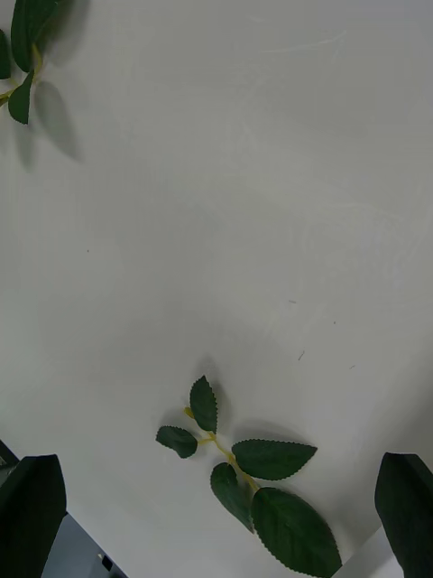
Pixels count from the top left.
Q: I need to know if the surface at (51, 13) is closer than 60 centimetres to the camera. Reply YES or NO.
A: YES
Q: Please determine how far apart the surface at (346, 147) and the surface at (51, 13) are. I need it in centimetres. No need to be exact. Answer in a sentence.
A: distance from the surface at (346, 147) to the surface at (51, 13) is roughly 22 centimetres
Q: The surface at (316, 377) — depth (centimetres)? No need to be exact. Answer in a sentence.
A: The surface at (316, 377) has a depth from the camera of 21 centimetres.
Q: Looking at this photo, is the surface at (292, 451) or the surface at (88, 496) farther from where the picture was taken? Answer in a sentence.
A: Out of the surface at (292, 451) and the surface at (88, 496), the one further from the camera is the surface at (88, 496).
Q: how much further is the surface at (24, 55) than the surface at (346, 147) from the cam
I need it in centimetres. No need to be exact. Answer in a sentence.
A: Along the optical axis, the surface at (24, 55) is offset behind the surface at (346, 147) by 9 centimetres.
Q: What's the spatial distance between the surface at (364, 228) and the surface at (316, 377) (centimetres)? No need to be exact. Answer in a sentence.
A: Going straight from the surface at (364, 228) to the surface at (316, 377) covers 9 centimetres.
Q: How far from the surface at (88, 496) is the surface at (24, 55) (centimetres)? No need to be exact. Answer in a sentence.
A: The surface at (24, 55) and the surface at (88, 496) sit about 41 centimetres from each other.
